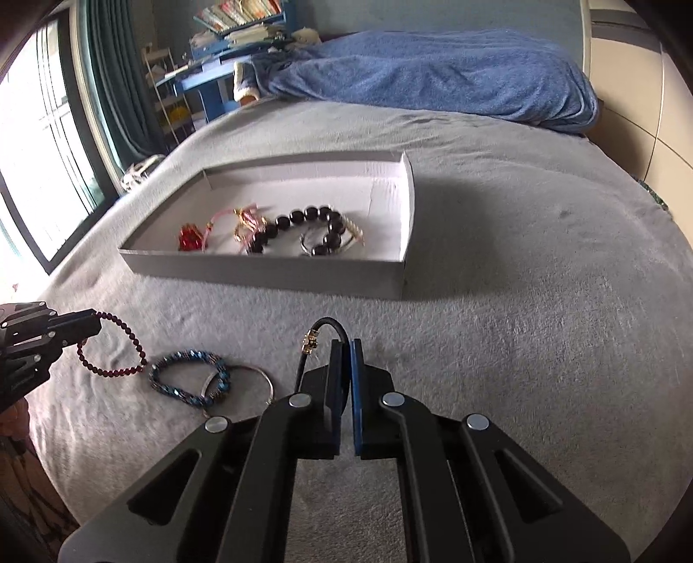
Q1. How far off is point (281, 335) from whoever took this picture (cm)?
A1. approx. 17.3 centimeters

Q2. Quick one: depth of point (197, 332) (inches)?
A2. approx. 7.1 inches

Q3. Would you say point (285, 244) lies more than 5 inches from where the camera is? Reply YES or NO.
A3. YES

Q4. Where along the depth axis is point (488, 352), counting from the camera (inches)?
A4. approx. 5.8 inches

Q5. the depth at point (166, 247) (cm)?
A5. approx. 26.2 centimeters

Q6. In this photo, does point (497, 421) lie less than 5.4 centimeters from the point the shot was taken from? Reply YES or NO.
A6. NO

